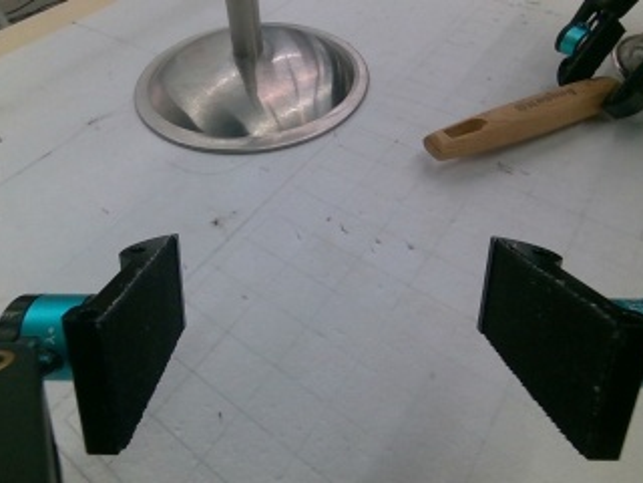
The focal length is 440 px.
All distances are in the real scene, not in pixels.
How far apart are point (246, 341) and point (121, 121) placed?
167 mm

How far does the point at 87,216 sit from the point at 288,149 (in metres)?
0.108

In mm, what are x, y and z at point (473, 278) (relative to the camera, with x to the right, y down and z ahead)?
(62, 15, 185)

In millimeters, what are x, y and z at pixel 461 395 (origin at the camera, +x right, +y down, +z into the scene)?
(48, 53, 154)

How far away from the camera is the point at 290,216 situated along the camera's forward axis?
206 millimetres

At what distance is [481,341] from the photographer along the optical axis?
16.7cm

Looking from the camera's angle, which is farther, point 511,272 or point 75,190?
point 75,190

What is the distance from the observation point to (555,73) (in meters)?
0.284

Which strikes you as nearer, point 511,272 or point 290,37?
point 511,272

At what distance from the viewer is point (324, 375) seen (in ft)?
0.515

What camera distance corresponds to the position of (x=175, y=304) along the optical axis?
100mm

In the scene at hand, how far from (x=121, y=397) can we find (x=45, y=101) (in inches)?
10.63

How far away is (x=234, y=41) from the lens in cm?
25.4

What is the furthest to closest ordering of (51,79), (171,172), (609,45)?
1. (51,79)
2. (609,45)
3. (171,172)

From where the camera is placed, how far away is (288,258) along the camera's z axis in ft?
0.622

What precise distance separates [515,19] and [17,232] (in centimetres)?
35.6

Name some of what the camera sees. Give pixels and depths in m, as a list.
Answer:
- handle (517, 113): 0.227 m

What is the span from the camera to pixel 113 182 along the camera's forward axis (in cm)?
21.9
